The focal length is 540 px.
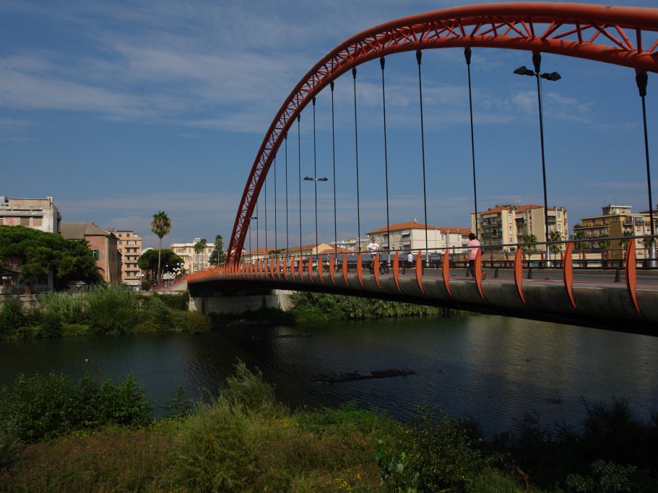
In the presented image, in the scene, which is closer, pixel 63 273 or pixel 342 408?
pixel 342 408

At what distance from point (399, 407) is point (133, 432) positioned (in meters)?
10.00

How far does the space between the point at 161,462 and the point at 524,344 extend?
1070 inches

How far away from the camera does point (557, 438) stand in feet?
52.0

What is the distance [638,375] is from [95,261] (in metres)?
55.8

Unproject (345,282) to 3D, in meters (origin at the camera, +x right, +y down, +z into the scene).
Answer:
(0.58, 1.27, 18.80)

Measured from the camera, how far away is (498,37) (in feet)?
54.9

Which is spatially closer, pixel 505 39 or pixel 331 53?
pixel 505 39

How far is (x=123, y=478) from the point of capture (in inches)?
509

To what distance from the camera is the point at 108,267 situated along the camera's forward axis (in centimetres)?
7633

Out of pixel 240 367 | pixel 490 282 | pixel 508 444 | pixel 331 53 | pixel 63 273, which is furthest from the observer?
pixel 63 273

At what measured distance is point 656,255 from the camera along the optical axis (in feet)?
40.8

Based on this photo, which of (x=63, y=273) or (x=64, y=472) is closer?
(x=64, y=472)

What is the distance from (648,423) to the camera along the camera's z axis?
1667cm

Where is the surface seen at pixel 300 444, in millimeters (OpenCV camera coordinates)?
(-772, 5424, 14634)

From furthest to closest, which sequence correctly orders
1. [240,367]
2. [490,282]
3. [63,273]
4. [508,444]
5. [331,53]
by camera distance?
1. [63,273]
2. [331,53]
3. [240,367]
4. [508,444]
5. [490,282]

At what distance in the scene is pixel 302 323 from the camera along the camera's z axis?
179 ft

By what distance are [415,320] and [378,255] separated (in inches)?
1450

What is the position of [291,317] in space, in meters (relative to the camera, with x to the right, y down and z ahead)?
(-3.93, 7.47, 55.92)

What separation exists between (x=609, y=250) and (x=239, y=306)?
48.5 metres

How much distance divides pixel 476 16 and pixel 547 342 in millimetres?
24334

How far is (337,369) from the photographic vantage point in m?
29.8

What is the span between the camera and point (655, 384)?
23.0m
